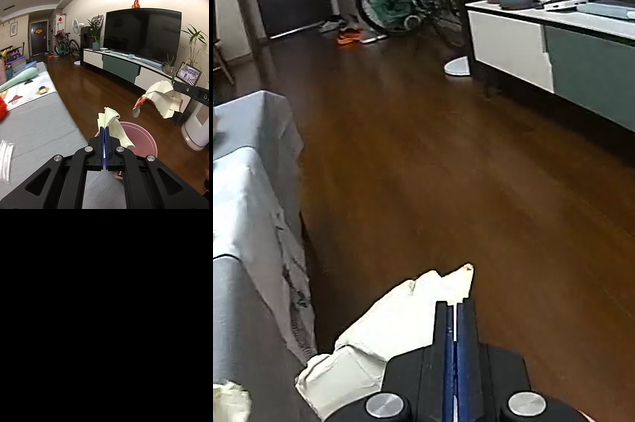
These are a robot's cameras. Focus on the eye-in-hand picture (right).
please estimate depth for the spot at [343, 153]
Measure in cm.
About 175.3 centimeters.
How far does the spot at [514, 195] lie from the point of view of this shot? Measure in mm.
About 1233 millimeters.
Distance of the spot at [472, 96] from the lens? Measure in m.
About 1.996 meters.
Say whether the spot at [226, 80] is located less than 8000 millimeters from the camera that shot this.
Yes.
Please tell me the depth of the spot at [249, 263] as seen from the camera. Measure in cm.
About 45.4 centimeters.
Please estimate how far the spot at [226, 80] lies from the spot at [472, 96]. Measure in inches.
About 108.6 inches.
